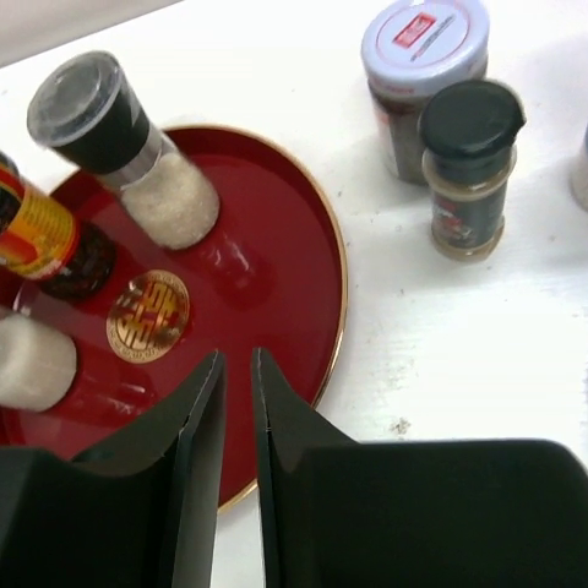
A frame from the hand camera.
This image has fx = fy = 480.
The separation between the fingertips and the white-capped jar at (425, 45) measures 19.0 cm.
